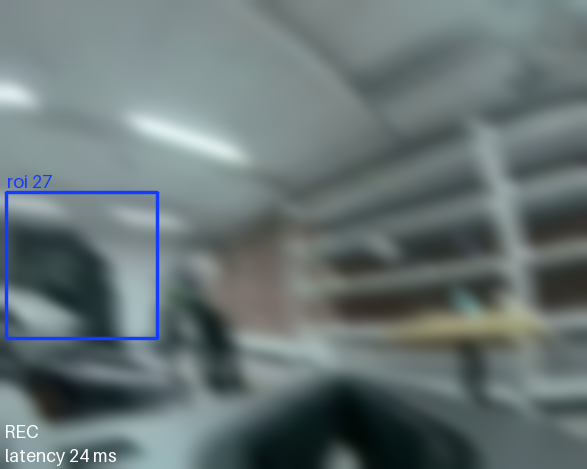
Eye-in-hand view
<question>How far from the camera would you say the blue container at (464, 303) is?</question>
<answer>0.91 meters</answer>
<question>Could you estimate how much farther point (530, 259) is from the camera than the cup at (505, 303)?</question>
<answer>0.13 meters</answer>
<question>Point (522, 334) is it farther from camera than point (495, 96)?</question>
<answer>no</answer>
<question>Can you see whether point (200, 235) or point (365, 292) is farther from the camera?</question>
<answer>point (200, 235)</answer>
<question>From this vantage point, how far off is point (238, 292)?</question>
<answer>4.71 meters</answer>
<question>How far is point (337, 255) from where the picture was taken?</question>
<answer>2.80 meters</answer>
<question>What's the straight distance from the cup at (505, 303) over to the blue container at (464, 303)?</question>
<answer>0.20 meters</answer>
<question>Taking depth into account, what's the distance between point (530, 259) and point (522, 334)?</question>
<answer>0.72 meters</answer>
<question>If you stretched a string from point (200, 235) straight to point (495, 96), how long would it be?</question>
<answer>6.28 meters</answer>
